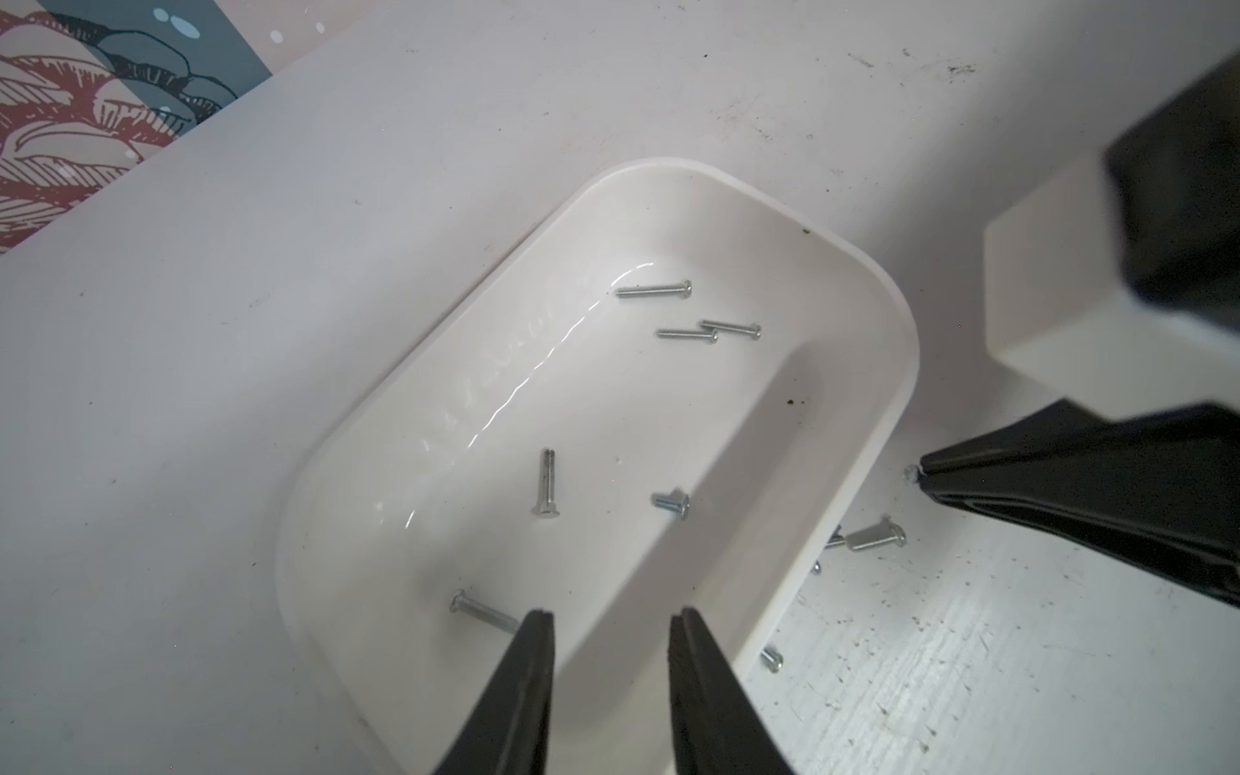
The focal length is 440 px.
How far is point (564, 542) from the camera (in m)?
0.214
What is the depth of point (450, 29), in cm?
38.1
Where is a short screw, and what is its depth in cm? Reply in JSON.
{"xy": [682, 289], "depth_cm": 25.8}
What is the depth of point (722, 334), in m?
0.249
